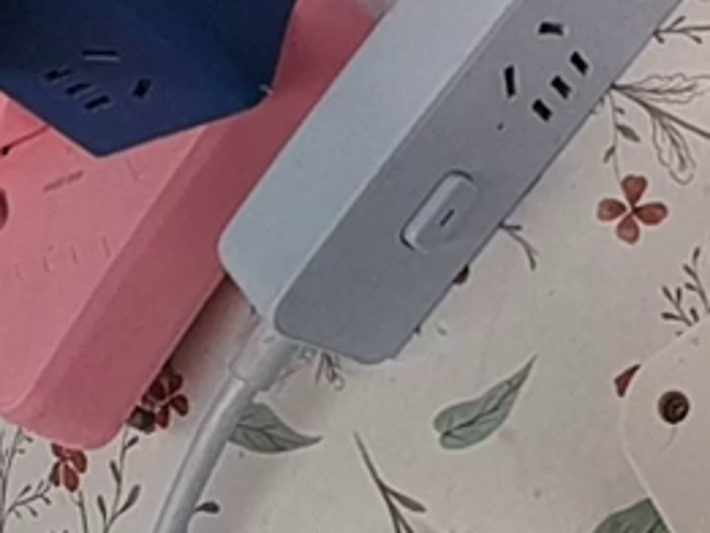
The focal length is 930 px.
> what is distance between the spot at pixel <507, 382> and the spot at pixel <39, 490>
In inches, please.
6.2 inches
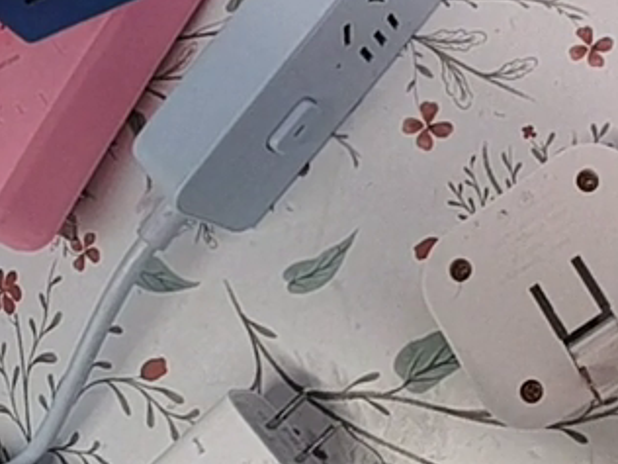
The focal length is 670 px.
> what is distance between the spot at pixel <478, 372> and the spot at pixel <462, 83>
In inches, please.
3.3 inches
